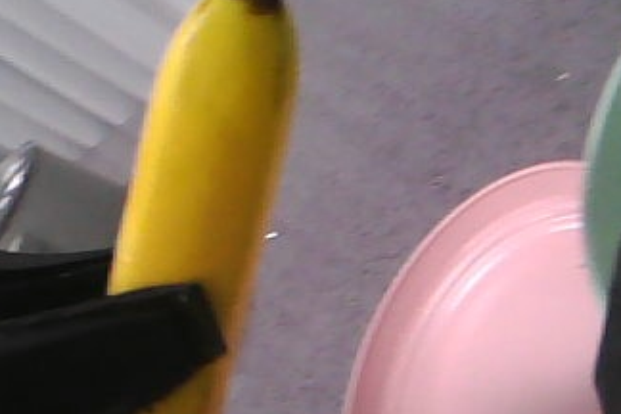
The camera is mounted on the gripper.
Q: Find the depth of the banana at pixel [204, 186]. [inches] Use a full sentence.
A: The range from the camera to the banana is 9.4 inches.
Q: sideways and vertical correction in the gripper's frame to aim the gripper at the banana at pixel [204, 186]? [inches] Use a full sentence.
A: It's 0.8 inches to the left and 1.4 inches down in the gripper's frame.
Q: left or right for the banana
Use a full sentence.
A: For alignment with the banana, the direction of travel is left.
